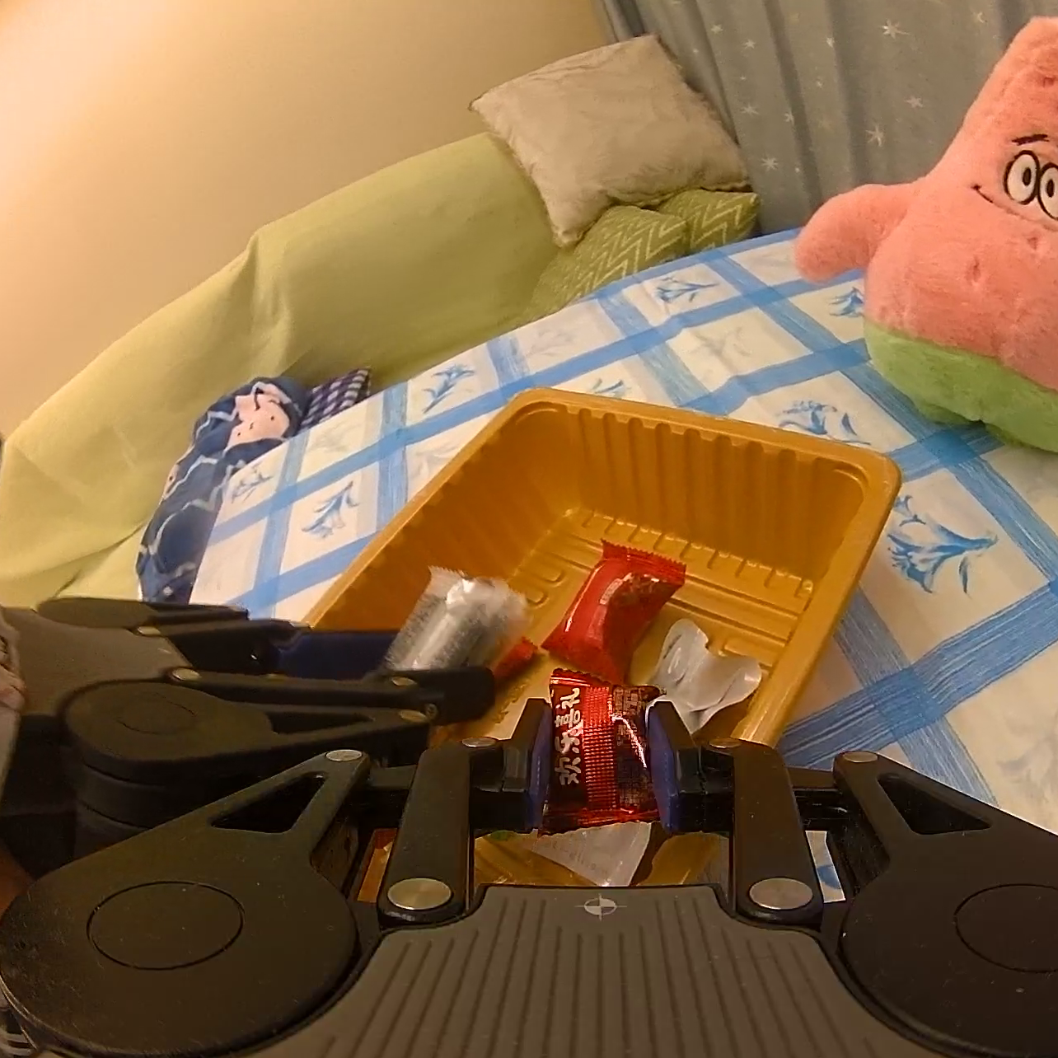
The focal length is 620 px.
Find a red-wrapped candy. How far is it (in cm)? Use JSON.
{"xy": [598, 636], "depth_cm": 26.2}
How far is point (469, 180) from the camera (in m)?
1.075
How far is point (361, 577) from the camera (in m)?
0.280
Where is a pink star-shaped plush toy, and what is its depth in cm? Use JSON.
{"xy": [1005, 315], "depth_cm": 21.9}
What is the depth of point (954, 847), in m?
0.060
